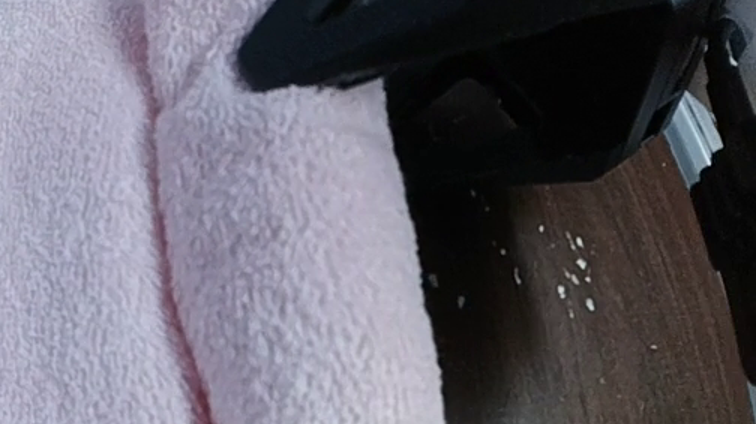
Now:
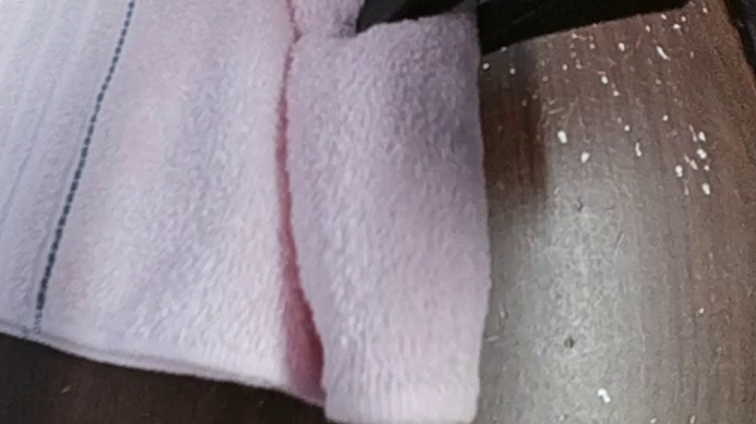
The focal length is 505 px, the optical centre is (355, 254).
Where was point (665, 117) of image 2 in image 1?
[540, 228]
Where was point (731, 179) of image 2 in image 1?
[611, 285]
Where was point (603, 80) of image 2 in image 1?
[472, 193]
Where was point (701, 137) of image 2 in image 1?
[578, 243]
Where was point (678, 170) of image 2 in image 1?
[560, 290]
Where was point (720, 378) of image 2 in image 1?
out of view
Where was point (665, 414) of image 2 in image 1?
out of view
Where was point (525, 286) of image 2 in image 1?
out of view
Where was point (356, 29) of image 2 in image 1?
moved
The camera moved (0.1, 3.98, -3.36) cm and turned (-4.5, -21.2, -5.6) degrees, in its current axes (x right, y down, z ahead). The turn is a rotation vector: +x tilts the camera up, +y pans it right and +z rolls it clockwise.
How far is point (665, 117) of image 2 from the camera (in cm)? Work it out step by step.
Match in image 1: (540, 228)
Lens distortion: too large to triangulate
Depth ≈ 16.0 cm
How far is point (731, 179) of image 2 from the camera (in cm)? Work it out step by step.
Match in image 1: (611, 285)
Lens distortion: too large to triangulate
Depth ≈ 15.5 cm
